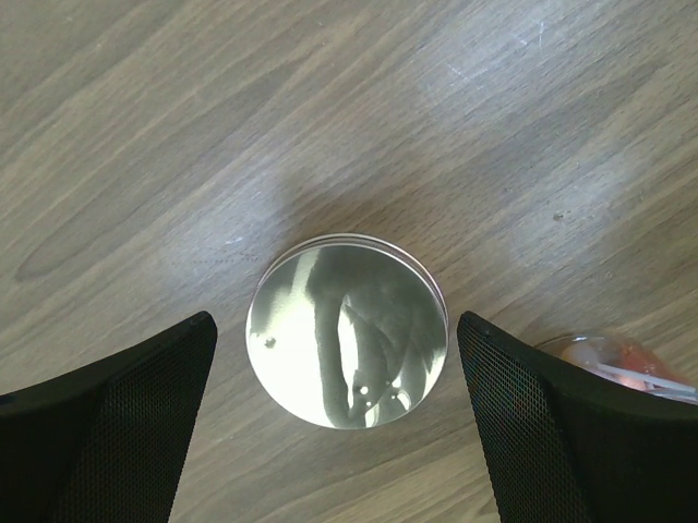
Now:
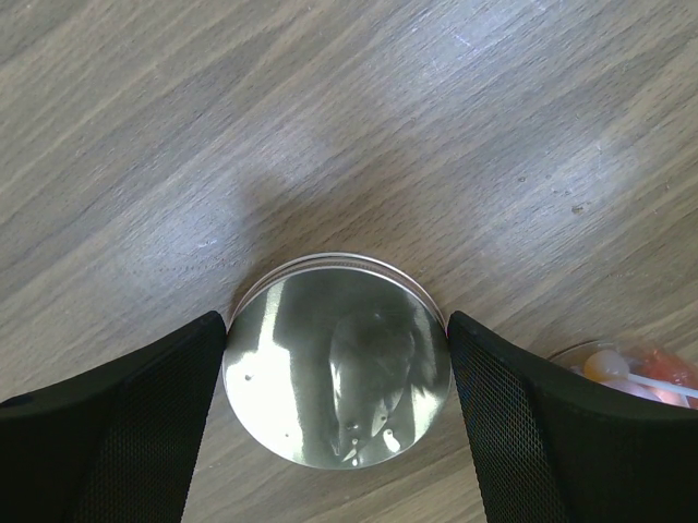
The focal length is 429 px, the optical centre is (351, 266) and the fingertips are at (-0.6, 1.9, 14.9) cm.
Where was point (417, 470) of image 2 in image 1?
[415, 449]
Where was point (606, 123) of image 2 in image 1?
[583, 141]
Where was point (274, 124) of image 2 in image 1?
[292, 140]
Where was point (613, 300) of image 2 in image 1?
[593, 299]
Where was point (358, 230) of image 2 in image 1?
[363, 231]
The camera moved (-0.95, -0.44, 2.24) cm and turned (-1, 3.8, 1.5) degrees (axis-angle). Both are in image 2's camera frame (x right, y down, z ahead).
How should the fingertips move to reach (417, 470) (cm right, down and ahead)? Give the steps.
In image 1: (415, 449)
Lens distortion: small
Corrected for the turn = (415, 449) rotated by (1, -3.8, -1.5) degrees = (390, 437)
Shift in y = 437 - 470 = -33 px
Pixels from centre = 437 - 266 = 171 px
Depth = (focal length * move down - pixels from centre * move ahead) / shift = (429 * (-0.44) - 171 * 2.24) / (-33) = (-188.76 - 383.04) / (-33) = -571.8 / (-33) = 17.3 cm
Right of the camera = (x - centre x) * depth / focal length = (417 - 351) * 17.3 / 429 = 2.7 cm
Down from the camera = (y - centre y) * depth / focal length = (470 - 266) * 17.3 / 429 = 8.2 cm
From the fingertips = (right, down, depth) - fingertips = (2.7, 8.2, 17.3) - (-0.6, 1.9, 14.9) = (3.3, 6.3, 2.4) cm
If I closed now, would that point be between the fingertips? no
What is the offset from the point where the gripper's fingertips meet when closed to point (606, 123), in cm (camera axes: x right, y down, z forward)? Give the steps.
In image 1: (583, 141)
Lens distortion: small
Corrected for the turn = (583, 141) rotated by (1, -3.8, -1.5) degrees = (545, 132)
Shift in x = 545 - 606 = -61 px
Pixels from centre = 545 - 351 = 194 px
Depth = (focal length * move right - pixels from centre * move ahead) / shift = (429 * (-0.95) - 194 * 2.24) / (-61) = (-407.55 - 434.56) / (-61) = -842.11 / (-61) = 13.8 cm
Right of the camera = (x - centre x) * depth / focal length = (606 - 351) * 13.8 / 429 = 8.2 cm
Down from the camera = (y - centre y) * depth / focal length = (123 - 266) * 13.8 / 429 = -4.6 cm
From the fingertips = (right, down, depth) - fingertips = (8.2, -4.6, 13.8) - (-0.6, 1.9, 14.9) = (8.8, -6.5, -1.1) cm
If I closed now, would that point be between the fingertips? no
